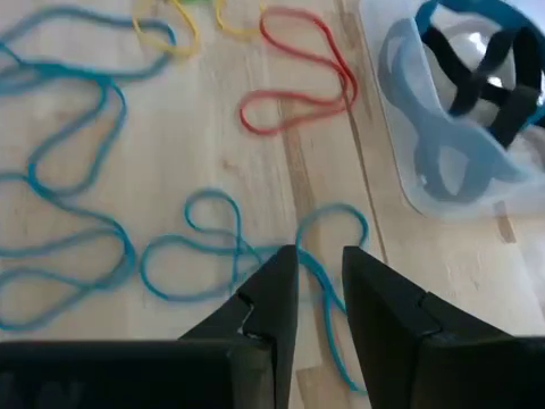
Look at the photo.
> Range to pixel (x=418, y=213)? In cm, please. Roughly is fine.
21 cm
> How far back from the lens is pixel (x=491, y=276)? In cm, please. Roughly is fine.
20 cm
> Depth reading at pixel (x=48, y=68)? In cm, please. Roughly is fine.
21 cm
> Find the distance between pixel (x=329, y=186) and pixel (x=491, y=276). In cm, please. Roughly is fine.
11 cm
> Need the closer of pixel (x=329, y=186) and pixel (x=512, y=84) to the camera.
Pixel (x=329, y=186)
